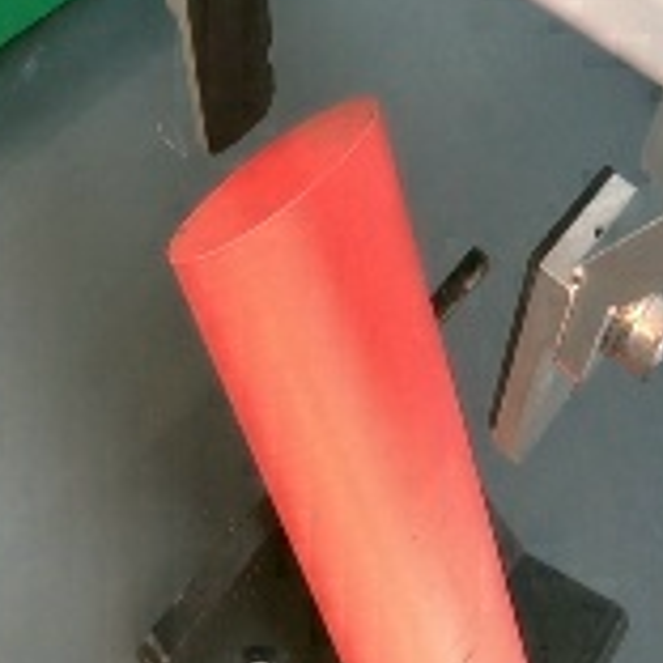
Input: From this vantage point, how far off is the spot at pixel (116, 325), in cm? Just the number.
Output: 23.1
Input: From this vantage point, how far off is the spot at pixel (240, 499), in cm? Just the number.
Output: 22.7
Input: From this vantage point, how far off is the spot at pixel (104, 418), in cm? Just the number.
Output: 22.1
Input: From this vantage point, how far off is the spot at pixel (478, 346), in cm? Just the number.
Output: 27.4
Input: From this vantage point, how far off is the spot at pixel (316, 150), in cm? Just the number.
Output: 13.7
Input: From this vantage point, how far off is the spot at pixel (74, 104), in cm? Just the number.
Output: 24.9
